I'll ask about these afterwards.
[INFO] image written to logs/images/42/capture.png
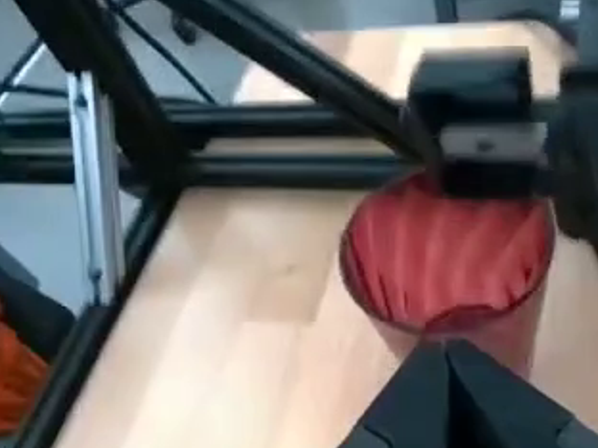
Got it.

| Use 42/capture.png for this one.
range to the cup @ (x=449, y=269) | 274 mm |
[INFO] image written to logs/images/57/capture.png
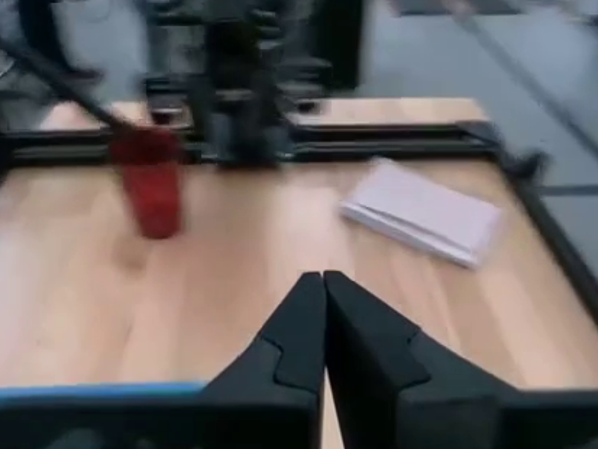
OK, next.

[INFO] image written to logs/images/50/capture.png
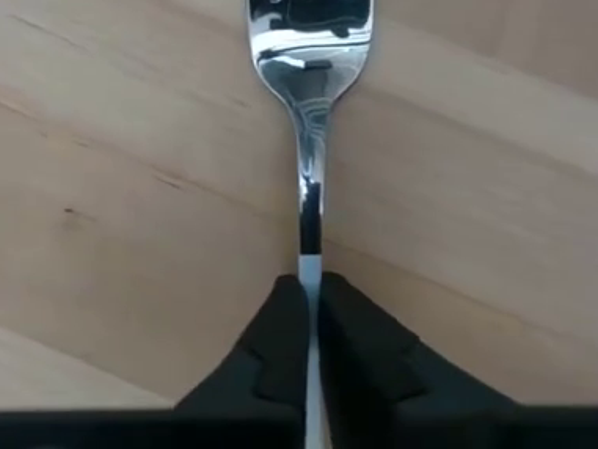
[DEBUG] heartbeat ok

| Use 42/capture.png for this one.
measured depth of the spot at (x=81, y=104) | 445 mm |
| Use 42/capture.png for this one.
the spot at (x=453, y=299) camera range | 270 mm |
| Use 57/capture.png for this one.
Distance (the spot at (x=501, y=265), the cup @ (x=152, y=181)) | 420 mm |
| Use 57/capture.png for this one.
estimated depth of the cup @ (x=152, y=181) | 524 mm |
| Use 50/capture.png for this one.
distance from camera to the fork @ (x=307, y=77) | 90 mm |
